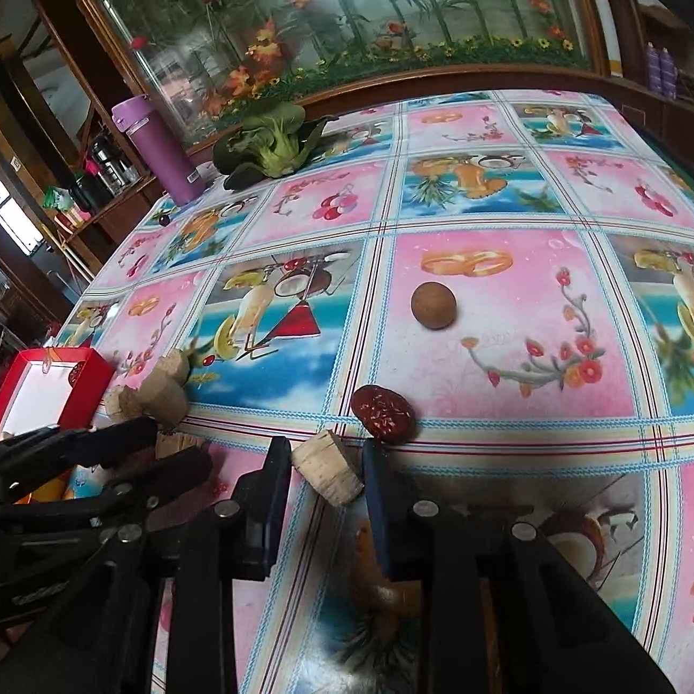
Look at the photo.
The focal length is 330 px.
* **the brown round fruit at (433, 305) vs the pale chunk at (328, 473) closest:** The pale chunk
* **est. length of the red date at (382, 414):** 0.03 meters
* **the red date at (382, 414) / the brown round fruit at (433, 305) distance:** 0.05 meters
